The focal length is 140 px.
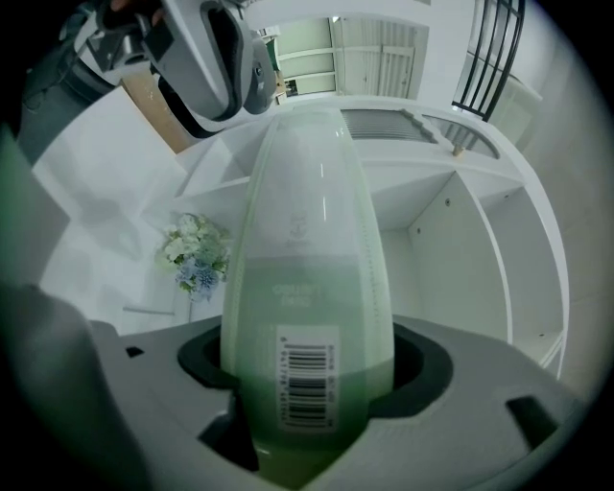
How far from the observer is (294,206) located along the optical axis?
3.55 inches

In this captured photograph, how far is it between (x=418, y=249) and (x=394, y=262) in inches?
2.99

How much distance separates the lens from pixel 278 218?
8.8cm

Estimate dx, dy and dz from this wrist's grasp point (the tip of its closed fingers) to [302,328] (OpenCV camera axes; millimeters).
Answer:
(4, -15, -48)

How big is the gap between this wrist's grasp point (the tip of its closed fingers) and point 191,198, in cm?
33.1

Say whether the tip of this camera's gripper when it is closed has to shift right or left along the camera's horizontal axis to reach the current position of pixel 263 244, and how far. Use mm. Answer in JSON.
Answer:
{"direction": "left", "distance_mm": 19}

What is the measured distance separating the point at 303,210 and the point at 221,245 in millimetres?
379

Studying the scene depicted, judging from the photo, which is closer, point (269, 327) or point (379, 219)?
point (269, 327)

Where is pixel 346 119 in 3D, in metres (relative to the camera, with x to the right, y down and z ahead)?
(0.088, -0.282, 0.267)

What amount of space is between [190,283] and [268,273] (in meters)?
0.346

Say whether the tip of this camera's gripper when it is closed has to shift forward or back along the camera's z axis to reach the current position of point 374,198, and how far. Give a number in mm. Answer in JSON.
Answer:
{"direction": "forward", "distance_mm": 172}

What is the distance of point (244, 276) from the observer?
0.243 feet

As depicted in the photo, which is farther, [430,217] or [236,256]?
[430,217]

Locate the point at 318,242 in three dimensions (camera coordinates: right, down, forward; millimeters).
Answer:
(6, 0, 77)

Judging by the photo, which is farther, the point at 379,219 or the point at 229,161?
the point at 229,161

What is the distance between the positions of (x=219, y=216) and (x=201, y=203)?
0.186 feet

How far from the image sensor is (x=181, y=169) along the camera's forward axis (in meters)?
0.444

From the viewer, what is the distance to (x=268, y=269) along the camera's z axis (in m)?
0.074

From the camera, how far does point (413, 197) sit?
0.265 m

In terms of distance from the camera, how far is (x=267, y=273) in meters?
0.073

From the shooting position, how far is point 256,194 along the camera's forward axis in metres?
0.099

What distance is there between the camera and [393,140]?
0.207 m

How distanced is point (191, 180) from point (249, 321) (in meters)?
0.394

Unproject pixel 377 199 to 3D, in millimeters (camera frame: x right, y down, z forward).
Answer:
(146, -90, 283)

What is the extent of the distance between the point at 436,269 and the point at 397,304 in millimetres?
130

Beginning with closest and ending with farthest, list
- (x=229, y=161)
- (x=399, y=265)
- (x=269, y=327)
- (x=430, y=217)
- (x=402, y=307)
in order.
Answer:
(x=269, y=327) < (x=430, y=217) < (x=402, y=307) < (x=399, y=265) < (x=229, y=161)

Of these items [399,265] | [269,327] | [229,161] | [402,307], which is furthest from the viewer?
[229,161]
